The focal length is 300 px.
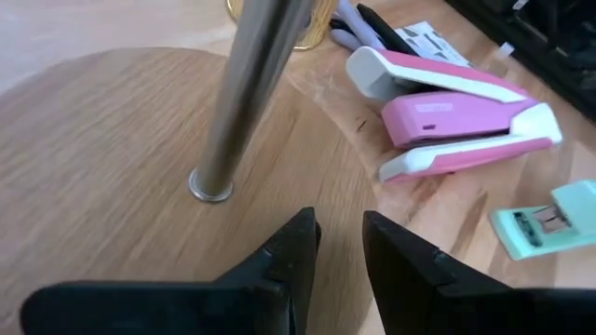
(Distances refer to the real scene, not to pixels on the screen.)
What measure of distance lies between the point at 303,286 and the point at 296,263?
1.4cm

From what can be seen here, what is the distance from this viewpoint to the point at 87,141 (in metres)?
0.11

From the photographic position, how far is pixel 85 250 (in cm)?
9.3

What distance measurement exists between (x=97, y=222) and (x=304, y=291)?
72 mm

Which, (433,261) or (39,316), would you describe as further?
(433,261)

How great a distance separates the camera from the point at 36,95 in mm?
112

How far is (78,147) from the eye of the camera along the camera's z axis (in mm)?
108

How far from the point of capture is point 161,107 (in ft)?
0.41

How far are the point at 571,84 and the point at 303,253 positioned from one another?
1.204ft

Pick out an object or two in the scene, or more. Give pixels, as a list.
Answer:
- pink stapler (467, 111)
- metal pole (253, 88)

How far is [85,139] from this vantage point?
0.360ft

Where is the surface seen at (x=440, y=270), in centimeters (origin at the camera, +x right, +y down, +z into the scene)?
(2.8, 2.0, 6.1)

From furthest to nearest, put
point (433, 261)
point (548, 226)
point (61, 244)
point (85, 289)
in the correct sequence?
point (548, 226) → point (61, 244) → point (433, 261) → point (85, 289)

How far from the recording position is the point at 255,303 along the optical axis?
1.46 inches

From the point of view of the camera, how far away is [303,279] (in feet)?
0.25

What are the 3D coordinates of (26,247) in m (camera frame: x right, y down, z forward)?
(-0.081, 0.023, 0.089)

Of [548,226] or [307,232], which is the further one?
[548,226]

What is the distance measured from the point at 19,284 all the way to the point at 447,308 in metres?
0.11
